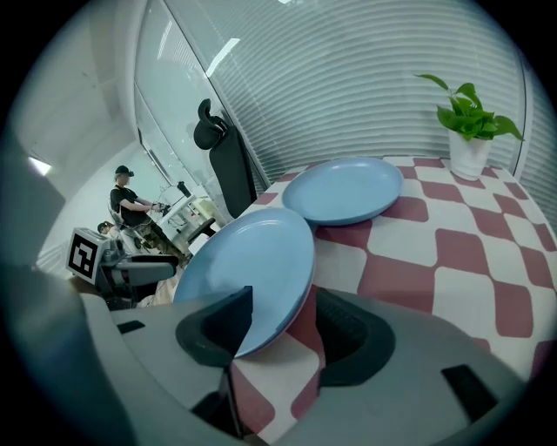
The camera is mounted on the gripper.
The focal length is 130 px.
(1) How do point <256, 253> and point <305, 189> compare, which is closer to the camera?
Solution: point <256, 253>
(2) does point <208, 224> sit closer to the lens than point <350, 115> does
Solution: No.
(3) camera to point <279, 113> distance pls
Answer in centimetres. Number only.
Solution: 42.4
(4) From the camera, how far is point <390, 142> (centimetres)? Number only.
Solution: 29.6
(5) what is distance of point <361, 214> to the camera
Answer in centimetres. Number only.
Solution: 16.5
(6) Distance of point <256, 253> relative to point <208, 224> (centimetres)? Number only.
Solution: 82.2
